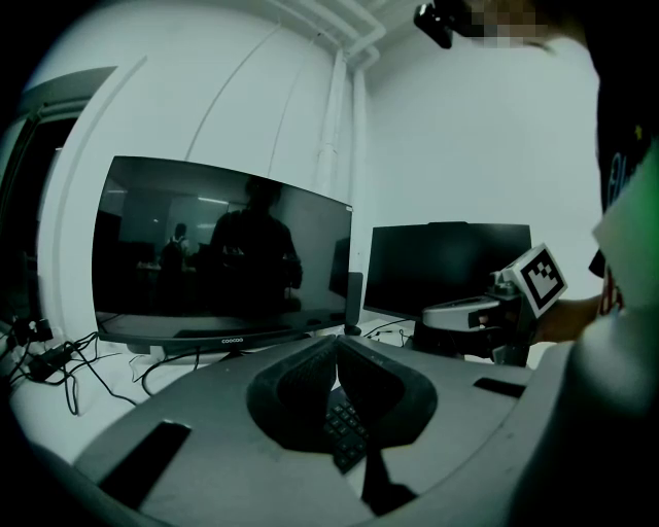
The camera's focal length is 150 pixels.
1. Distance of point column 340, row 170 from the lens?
About 73.4 centimetres
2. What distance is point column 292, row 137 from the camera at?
About 58.2 centimetres
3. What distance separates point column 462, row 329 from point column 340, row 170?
About 82.1 centimetres
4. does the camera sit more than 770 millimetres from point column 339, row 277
No
